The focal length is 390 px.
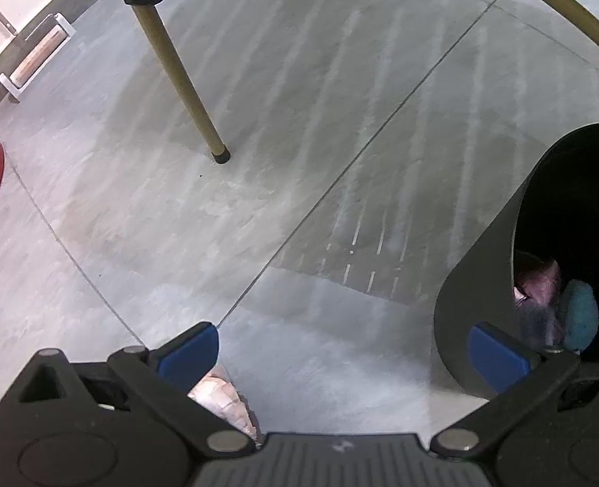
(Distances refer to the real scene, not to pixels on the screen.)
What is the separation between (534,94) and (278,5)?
47.6cm

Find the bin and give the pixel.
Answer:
[479,278]

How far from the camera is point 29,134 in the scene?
0.64 meters

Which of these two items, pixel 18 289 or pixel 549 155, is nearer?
pixel 549 155

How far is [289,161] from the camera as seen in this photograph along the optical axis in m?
0.53

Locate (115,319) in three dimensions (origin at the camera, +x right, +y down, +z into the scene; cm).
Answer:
(-26.0, 10.7, 50.6)

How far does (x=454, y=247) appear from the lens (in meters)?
0.47

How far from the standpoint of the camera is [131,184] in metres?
0.56

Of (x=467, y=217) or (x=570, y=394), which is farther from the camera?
(x=467, y=217)

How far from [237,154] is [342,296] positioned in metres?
0.25

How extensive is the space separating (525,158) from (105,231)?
625mm

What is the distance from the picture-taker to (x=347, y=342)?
0.46m

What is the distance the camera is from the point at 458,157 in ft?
1.64

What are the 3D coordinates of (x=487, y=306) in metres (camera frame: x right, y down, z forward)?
(0.114, 0.040, 0.219)

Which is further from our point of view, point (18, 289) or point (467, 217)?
point (18, 289)

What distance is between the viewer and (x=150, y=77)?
24.46 inches

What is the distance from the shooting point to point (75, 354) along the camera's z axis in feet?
1.64

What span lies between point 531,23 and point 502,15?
5.9 cm
